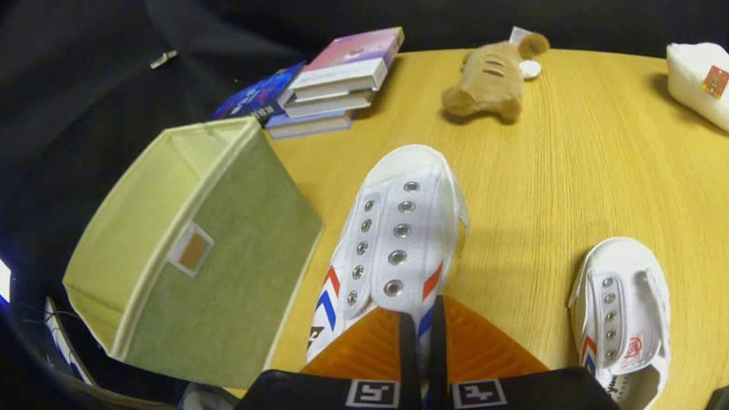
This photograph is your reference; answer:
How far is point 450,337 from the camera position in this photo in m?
0.104

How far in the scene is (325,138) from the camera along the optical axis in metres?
0.498

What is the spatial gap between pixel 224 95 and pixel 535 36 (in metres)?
0.996

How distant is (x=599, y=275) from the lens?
188mm

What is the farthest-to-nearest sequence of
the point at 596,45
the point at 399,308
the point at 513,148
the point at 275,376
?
the point at 596,45
the point at 513,148
the point at 399,308
the point at 275,376

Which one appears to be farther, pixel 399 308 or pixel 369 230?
pixel 369 230

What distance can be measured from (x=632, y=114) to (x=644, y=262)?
11.87 inches

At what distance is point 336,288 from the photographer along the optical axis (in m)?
0.157

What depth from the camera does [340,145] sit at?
0.473 metres

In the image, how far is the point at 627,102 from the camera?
12.97 inches

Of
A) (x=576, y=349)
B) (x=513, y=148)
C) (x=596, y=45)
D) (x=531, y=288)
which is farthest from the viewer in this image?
(x=596, y=45)

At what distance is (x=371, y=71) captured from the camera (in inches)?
16.48

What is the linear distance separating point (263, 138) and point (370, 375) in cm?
24.1

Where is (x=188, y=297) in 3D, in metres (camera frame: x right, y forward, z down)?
(-0.141, 0.209, 0.084)

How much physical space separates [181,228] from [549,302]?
0.999 feet

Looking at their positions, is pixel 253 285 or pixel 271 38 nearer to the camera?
pixel 253 285

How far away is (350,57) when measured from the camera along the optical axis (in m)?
0.487

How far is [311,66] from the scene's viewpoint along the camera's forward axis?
0.514 metres

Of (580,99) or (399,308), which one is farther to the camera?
(580,99)

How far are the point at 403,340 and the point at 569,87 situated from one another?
502 millimetres

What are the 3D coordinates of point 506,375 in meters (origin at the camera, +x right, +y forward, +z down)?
(0.038, 0.075, 0.061)

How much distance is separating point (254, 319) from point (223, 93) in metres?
0.995

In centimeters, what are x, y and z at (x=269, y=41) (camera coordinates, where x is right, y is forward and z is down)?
(-32.2, 82.0, -55.6)
